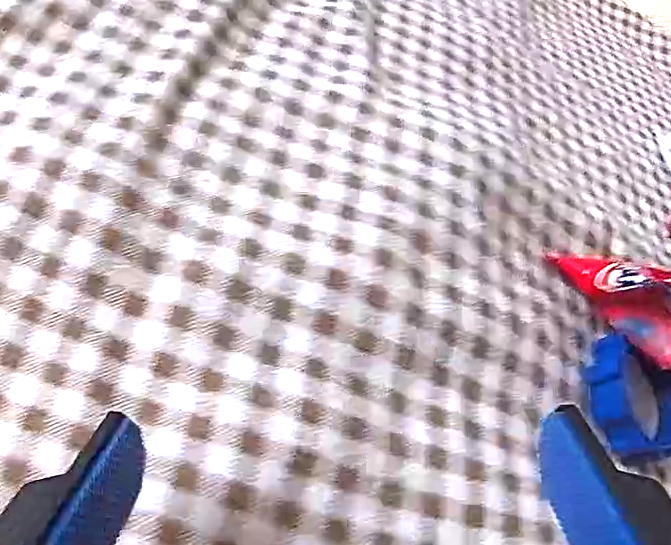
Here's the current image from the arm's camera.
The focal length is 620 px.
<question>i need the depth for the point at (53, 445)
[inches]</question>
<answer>Looks like 5.0 inches.</answer>
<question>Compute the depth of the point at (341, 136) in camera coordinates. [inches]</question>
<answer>It's roughly 8.7 inches from the lens.</answer>
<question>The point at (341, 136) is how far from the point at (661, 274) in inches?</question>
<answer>Approximately 5.1 inches.</answer>
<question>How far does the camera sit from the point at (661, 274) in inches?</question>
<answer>Around 8.2 inches.</answer>
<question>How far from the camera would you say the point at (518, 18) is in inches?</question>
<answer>Maybe 15.0 inches.</answer>
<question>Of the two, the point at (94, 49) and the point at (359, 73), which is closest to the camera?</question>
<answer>The point at (94, 49) is nearer.</answer>
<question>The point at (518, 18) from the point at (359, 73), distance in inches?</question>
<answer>Close to 7.6 inches.</answer>
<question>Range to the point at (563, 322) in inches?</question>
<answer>8.5 inches.</answer>
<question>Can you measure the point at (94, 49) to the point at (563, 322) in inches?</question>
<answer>My estimate is 7.8 inches.</answer>
